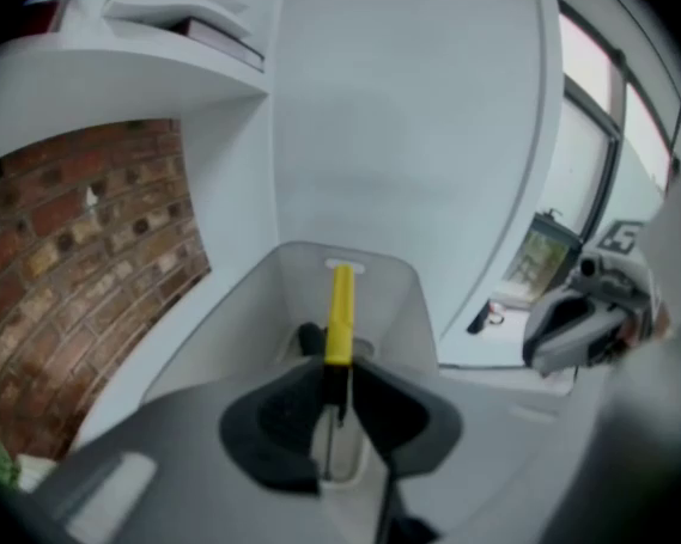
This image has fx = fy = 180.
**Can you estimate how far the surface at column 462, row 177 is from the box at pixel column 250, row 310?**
70.7 centimetres.

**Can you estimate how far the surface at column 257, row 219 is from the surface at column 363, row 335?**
36.8 centimetres.

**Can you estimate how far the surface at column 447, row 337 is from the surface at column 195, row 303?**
117.1 centimetres.

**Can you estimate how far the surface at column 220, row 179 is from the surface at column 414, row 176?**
55.6 centimetres.

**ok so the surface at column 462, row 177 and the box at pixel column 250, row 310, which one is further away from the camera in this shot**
The surface at column 462, row 177.

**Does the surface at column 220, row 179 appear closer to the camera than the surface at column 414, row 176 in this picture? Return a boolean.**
True

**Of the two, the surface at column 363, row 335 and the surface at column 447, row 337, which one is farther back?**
The surface at column 447, row 337.

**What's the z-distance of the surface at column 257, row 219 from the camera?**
35.9 centimetres.

